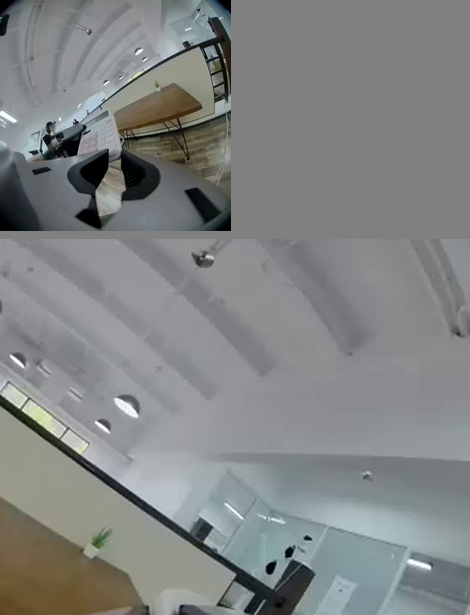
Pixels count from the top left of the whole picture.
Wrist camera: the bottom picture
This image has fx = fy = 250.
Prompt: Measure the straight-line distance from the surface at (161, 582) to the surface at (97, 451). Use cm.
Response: Just about 532.9 centimeters.

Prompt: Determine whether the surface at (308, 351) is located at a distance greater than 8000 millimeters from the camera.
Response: No

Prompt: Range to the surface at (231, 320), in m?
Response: The camera is 3.760 meters from the surface at (231, 320).

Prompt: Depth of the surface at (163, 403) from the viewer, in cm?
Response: Maybe 551.9 centimeters.

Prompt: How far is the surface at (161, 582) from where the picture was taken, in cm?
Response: Maybe 90.9 centimeters.

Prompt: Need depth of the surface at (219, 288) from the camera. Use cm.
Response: Estimated at 336.5 centimeters.

